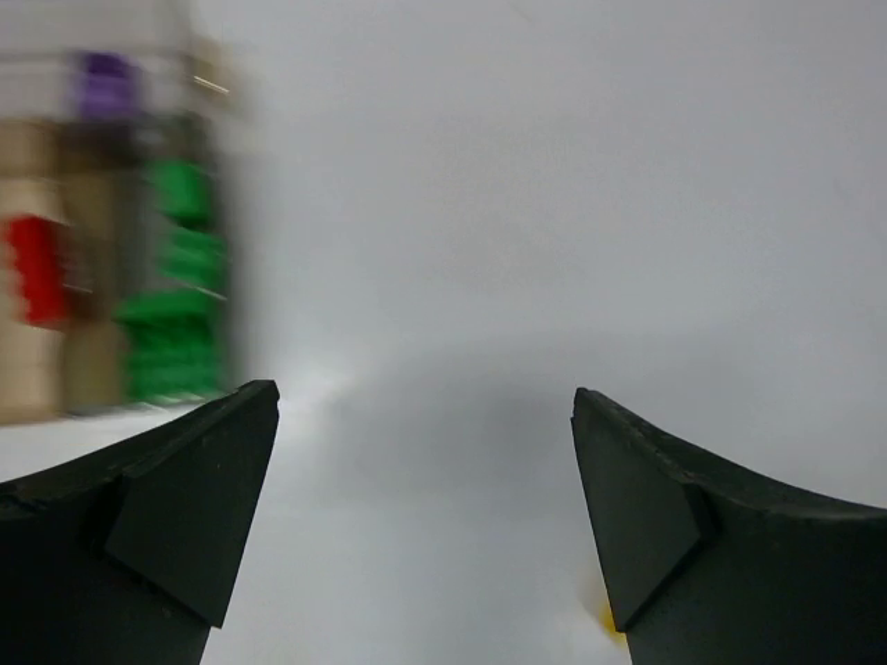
Question: Quick sanity check: is the small purple lego located at (106,93) closer than 240 millimetres to the end effector tips? Write 1 for yes and 0 for no.
Answer: 0

